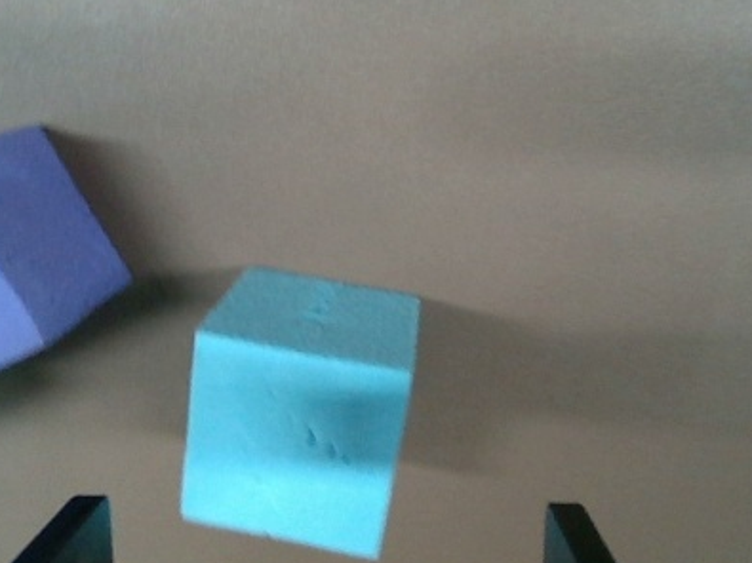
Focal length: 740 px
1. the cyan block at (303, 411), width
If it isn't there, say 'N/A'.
6 cm wide.
